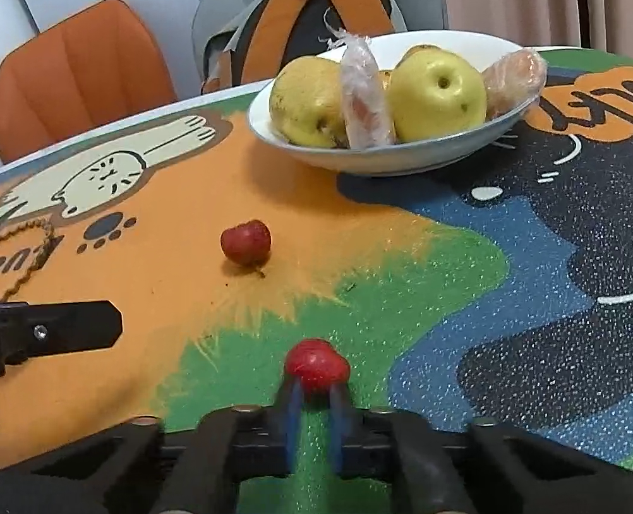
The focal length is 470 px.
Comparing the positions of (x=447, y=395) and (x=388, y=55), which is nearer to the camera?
(x=447, y=395)

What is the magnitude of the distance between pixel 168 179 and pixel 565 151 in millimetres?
293

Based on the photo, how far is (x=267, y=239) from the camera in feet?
0.799

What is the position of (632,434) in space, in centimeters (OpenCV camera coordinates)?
(11.1, 6.1, 12.9)

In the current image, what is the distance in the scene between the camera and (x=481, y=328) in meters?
0.183

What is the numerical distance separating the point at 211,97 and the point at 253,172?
0.701 feet

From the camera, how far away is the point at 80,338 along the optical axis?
155 mm

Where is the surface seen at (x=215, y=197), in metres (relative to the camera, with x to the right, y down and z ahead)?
(-0.070, -0.042, 0.321)

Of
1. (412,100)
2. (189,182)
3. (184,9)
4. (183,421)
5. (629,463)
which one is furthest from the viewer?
(184,9)

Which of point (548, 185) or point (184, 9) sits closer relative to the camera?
point (548, 185)

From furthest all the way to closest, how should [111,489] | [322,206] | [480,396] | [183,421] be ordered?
[322,206] → [183,421] → [480,396] → [111,489]

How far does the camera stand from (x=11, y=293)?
310mm

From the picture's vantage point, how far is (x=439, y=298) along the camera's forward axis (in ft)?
0.660

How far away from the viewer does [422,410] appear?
0.164 meters

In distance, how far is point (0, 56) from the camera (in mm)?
932

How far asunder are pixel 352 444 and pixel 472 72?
0.207 meters

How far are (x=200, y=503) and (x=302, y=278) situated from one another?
0.580 ft

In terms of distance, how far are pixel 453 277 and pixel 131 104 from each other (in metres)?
1.010

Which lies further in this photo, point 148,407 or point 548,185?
point 548,185

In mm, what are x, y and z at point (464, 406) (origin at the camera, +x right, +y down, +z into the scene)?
(54, 54, 160)

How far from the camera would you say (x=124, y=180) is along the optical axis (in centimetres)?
39.3

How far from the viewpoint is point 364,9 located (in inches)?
24.89

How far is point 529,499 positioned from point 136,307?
23.7cm
